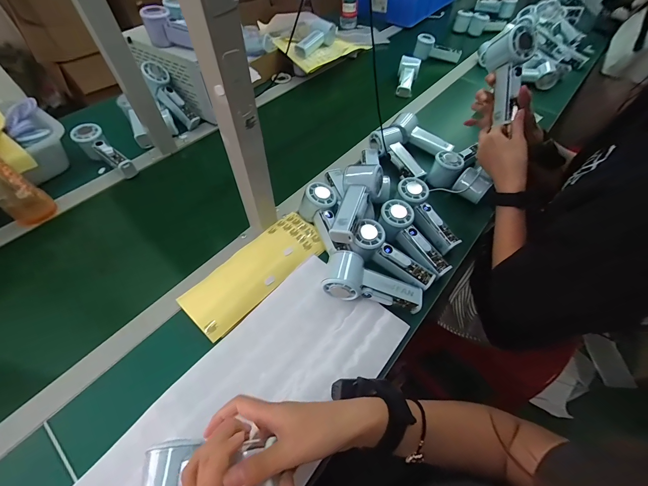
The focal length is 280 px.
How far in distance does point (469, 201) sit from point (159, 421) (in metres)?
0.617

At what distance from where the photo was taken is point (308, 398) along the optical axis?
0.362m

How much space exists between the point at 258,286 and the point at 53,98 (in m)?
2.413

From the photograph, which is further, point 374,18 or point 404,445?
point 374,18

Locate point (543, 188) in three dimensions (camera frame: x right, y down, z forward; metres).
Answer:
(0.461, -0.115, 0.591)

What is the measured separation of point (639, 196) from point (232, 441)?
529 mm

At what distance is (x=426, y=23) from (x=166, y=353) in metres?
1.370

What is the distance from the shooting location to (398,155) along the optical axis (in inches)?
23.81

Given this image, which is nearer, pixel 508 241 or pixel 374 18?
pixel 508 241

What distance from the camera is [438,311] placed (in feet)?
2.487

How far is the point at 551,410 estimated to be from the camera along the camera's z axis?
997 mm

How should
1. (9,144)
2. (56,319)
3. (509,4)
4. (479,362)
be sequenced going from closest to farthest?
(9,144)
(479,362)
(56,319)
(509,4)

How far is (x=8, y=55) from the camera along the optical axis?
173.5 cm

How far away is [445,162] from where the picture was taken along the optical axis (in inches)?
22.17

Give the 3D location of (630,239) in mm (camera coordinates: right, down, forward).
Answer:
(460, -5, 423)

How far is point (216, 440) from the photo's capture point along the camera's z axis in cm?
23.8

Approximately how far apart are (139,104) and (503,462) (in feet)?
2.591

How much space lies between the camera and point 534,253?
22.84 inches

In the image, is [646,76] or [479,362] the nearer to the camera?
[479,362]

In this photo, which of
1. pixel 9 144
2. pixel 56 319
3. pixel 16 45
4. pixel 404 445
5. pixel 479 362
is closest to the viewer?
pixel 404 445

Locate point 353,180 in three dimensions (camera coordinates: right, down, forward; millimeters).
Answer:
(50, -106, 480)

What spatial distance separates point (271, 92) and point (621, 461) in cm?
153.0

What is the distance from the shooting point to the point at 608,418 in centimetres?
97.3
